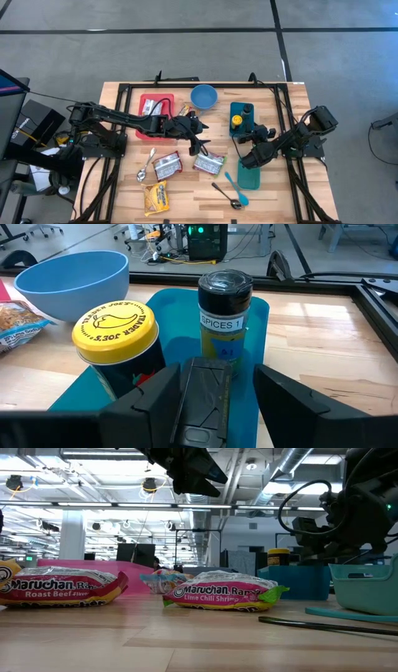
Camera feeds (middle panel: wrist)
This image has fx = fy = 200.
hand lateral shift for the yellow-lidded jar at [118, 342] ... Left by 0.05 m
